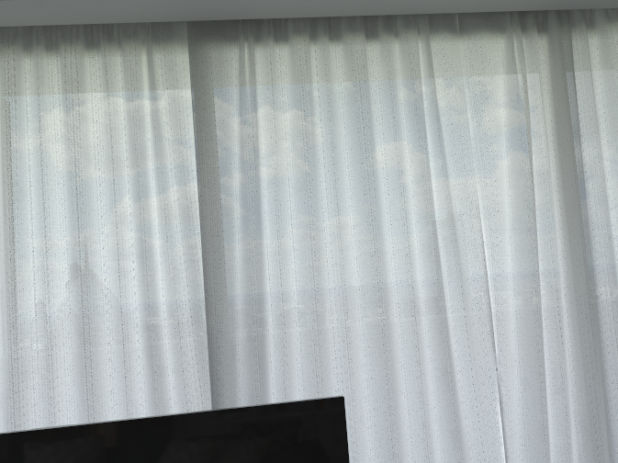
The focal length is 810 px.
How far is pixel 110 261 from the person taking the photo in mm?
3105

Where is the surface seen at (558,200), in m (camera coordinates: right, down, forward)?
(1.03, -0.13, 3.31)

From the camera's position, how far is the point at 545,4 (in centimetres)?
314

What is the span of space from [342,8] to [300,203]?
76cm

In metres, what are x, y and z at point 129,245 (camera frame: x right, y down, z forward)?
(-0.68, 0.05, 3.11)

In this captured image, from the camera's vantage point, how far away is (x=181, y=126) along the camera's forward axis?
10.3 feet

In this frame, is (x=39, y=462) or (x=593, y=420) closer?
(x=39, y=462)

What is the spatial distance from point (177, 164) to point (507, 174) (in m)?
1.33

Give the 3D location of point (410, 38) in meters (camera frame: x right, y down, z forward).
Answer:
(0.41, -0.77, 3.20)

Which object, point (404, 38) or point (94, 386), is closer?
point (94, 386)

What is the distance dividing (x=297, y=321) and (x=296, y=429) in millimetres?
1388

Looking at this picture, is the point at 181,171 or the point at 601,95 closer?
the point at 181,171

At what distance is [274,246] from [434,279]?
2.09 feet

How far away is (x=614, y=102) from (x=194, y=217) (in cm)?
178

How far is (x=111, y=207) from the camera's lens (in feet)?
10.1

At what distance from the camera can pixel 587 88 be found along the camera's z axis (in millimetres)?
3305

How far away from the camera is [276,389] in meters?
3.11

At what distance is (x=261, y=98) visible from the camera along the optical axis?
126 inches

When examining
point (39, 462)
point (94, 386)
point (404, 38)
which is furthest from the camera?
point (404, 38)

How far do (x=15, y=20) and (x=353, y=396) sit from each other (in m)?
1.85

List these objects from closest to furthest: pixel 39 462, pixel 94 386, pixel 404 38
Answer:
pixel 39 462, pixel 94 386, pixel 404 38

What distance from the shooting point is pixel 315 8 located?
9.88ft

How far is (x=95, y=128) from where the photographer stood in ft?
10.3
